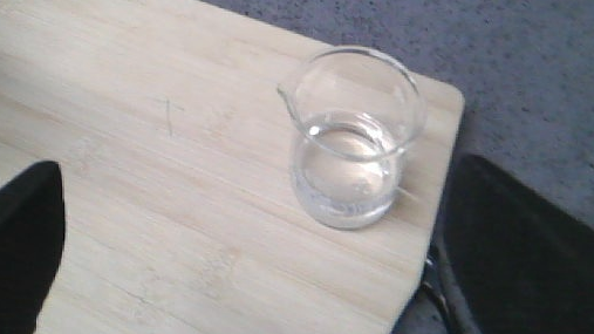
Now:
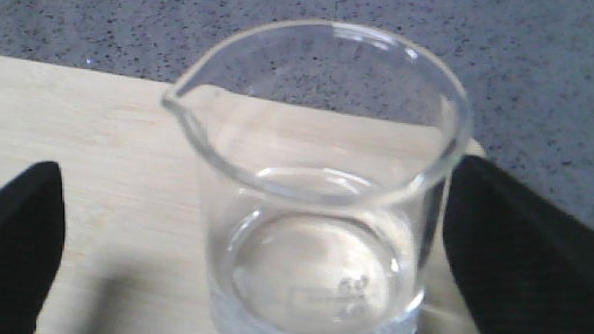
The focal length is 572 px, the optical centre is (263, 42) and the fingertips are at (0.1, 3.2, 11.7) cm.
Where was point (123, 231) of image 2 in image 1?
[243, 124]
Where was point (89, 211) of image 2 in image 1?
[223, 109]
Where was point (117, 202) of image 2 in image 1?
[239, 106]
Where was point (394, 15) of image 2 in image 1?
out of view
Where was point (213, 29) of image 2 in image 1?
out of view
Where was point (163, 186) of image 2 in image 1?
[264, 100]
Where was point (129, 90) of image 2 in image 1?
[243, 27]
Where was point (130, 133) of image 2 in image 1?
[244, 59]
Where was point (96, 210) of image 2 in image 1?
[227, 109]
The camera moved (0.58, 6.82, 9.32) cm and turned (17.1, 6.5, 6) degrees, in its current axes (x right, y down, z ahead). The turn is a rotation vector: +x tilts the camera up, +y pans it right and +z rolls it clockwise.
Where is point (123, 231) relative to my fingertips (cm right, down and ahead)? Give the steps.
In image 1: (243, 124)
Lens distortion: small
Corrected for the turn = (243, 124) rotated by (-17.1, -6.5, -6) degrees = (191, 319)
Shift in y = 319 - 231 = 88 px
Pixels from centre = 319 - 42 = 277 px
Depth = (focal length · move down - pixels from centre · move ahead) / shift = (572 · 6.82 - 277 · 9.32) / 88 = (3901.04 - 2581.64) / 88 = 1319.4 / 88 = 15.0 cm
Right of the camera = (x - centre x) · depth / focal length = (123 - 263) · 15.0 / 572 = -3.7 cm
Down from the camera = (y - centre y) · depth / focal length = (231 - 42) · 15.0 / 572 = 5.0 cm
Offset = (right, down, depth) - fingertips = (-3.7, 5.0, 15.0) - (0.1, 3.2, 11.7) = (-3.8, 1.8, 3.3) cm
If I closed now, would that point be between the fingertips? no
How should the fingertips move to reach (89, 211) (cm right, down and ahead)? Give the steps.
In image 1: (223, 109)
Lens distortion: small
Corrected for the turn = (223, 109) rotated by (-17.1, -6.5, -6) degrees = (168, 304)
Shift in y = 304 - 211 = 93 px
Pixels from centre = 304 - 42 = 262 px
Depth = (focal length · move down - pixels from centre · move ahead) / shift = (572 · 6.82 - 262 · 9.32) / 93 = (3901.04 - 2441.84) / 93 = 1459.2 / 93 = 15.7 cm
Right of the camera = (x - centre x) · depth / focal length = (89 - 263) · 15.7 / 572 = -4.8 cm
Down from the camera = (y - centre y) · depth / focal length = (211 - 42) · 15.7 / 572 = 4.6 cm
Offset = (right, down, depth) - fingertips = (-4.8, 4.6, 15.7) - (0.1, 3.2, 11.7) = (-4.9, 1.4, 4.0) cm
If I closed now, would that point be between the fingertips? no
